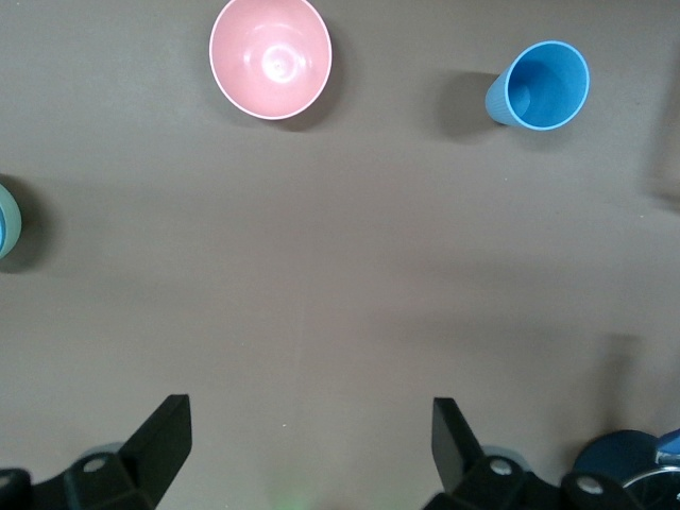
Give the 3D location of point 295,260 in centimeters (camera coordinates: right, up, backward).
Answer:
(-6.3, -0.6, -55.7)

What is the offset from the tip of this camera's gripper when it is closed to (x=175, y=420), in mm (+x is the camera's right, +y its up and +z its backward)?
(-45, 5, 27)

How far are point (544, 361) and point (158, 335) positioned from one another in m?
0.55

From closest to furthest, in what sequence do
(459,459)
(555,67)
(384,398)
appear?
(459,459), (555,67), (384,398)

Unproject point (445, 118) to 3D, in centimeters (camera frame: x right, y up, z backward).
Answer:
(12.8, 17.2, -51.0)

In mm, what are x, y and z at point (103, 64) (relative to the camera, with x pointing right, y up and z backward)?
(-296, 238, -503)

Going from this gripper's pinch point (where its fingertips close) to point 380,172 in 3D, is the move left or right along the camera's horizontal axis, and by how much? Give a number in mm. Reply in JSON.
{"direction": "right", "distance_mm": 60}

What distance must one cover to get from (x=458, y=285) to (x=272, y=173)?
29.0 centimetres

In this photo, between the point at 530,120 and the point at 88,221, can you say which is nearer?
the point at 530,120

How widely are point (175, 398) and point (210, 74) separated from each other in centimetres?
46.7

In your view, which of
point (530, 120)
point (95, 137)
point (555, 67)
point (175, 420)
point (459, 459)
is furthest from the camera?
point (95, 137)

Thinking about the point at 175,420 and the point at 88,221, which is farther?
the point at 88,221

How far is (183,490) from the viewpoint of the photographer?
2.139ft

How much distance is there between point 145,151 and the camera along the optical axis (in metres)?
0.53

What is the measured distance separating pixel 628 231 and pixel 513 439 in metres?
0.34

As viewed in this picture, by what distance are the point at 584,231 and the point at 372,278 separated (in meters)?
0.29

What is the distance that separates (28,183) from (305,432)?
520 mm

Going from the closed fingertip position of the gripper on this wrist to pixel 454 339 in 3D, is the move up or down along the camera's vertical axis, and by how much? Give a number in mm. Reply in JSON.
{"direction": "down", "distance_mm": 57}

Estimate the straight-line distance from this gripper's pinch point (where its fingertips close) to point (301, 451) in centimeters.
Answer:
52.6

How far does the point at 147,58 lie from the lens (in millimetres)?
501

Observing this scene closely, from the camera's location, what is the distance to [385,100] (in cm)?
50.7

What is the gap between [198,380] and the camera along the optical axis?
60.4cm

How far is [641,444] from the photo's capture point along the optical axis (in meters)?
0.57

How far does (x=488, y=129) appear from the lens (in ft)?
1.68

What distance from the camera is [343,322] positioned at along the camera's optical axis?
1.894ft

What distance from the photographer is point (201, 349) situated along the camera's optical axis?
59.1 cm

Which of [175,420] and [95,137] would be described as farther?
[95,137]
